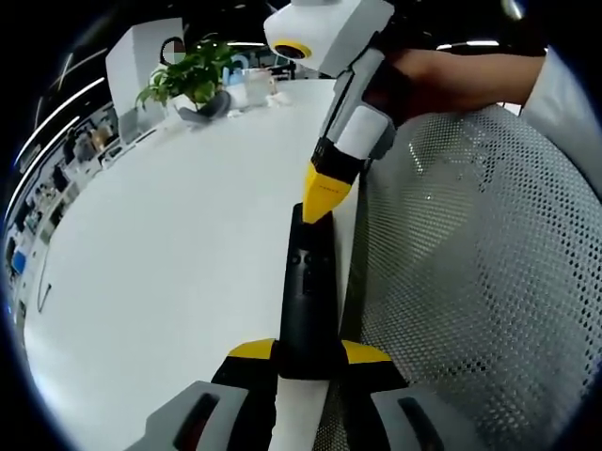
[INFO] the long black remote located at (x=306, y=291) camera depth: 0.13 meters
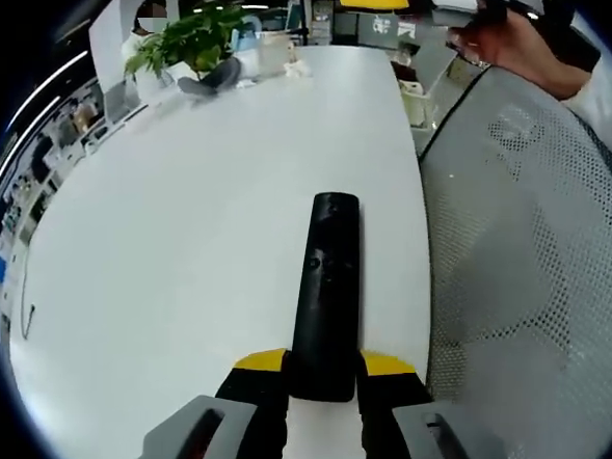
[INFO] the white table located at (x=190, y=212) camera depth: 0.20 meters
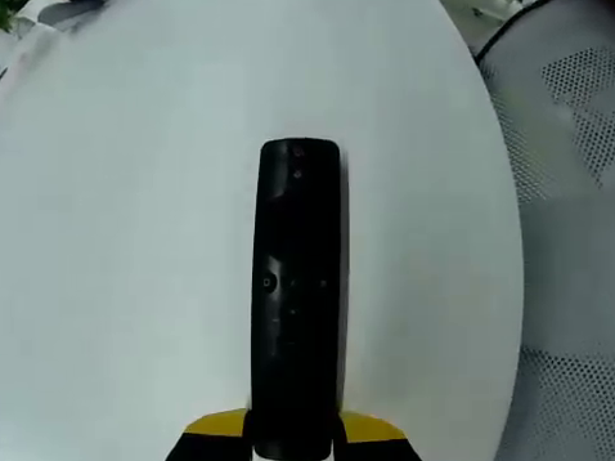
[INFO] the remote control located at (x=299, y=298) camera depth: 0.10 meters
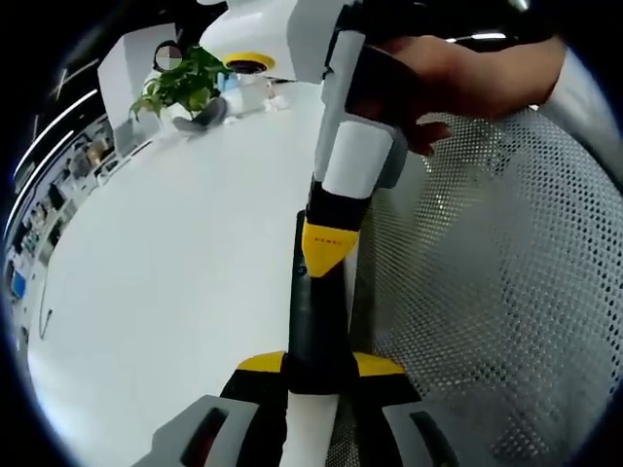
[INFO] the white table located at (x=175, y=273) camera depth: 0.16 meters
